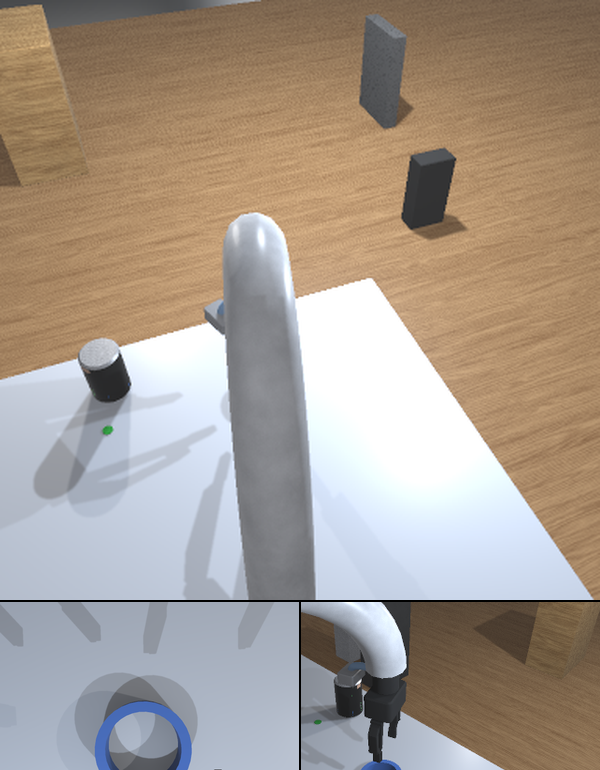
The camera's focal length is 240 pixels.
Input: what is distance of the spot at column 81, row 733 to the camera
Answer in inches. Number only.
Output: 10
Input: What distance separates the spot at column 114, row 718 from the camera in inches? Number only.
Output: 9
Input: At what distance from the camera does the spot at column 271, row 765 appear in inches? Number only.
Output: 10
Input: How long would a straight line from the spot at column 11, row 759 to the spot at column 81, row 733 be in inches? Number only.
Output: 3
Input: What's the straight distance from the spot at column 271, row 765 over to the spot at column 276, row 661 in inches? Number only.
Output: 5
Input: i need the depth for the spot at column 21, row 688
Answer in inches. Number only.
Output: 10
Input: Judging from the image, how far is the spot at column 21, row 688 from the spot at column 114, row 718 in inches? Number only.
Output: 4
